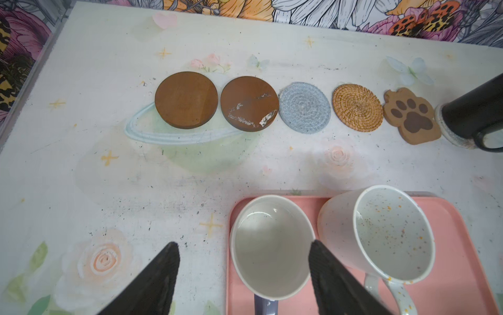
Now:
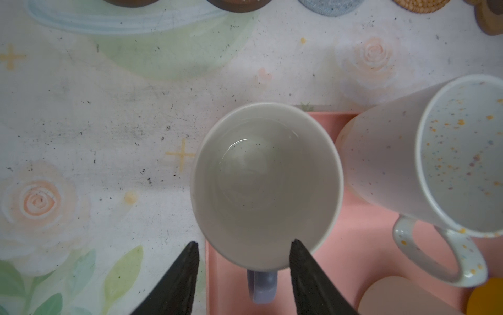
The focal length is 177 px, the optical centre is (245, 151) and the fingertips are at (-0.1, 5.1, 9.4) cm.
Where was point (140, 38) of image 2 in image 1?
[189, 147]
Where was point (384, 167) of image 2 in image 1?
[343, 237]
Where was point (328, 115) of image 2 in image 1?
[311, 198]
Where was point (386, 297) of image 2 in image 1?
out of view
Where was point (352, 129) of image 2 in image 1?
[326, 209]
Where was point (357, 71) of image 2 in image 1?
[328, 167]
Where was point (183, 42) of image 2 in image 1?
[215, 149]
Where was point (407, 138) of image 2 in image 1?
[350, 220]
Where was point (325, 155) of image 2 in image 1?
[306, 229]
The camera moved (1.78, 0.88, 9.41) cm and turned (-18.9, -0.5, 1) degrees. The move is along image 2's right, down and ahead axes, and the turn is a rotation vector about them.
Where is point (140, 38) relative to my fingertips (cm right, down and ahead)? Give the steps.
In image 1: (189, 147)
Lens distortion: small, but non-square pixels can throw off triangulation
Estimated depth ≈ 18.4 cm
Right of the camera ≈ -10.9 cm
Down from the camera ≈ -11.0 cm
From the fingertips = (right, down, depth) - fingertips = (-10.9, -11.0, 18.4) - (-0.1, 5.1, 9.4) = (-10.8, -16.1, 9.0) cm
If I closed now, would that point be between the fingertips? no
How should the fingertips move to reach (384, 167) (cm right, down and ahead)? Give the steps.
In image 1: (343, 237)
Lens distortion: small
Without the rotation = (343, 237) rotated by (18.9, 0.5, -1) degrees = (337, 171)
Shift in x = 337 - 384 = -47 px
Pixels from centre = 337 - 245 = 92 px
Depth = (focal length · move right - pixels from centre · move ahead) / shift = (177 · 1.78 - 92 · 9.41) / (-47) = (315.06 - 865.72) / (-47) = -550.66 / (-47) = 11.7 cm
Right of the camera = (x - centre x) · depth / focal length = (384 - 245) · 11.7 / 177 = 9.2 cm
Down from the camera = (y - centre y) · depth / focal length = (167 - 151) · 11.7 / 177 = 1.1 cm
From the fingertips = (right, down, depth) - fingertips = (9.2, 1.1, 11.7) - (-0.1, 5.1, 9.4) = (9.3, -4.0, 2.3) cm
If I closed now, would that point be between the fingertips? no
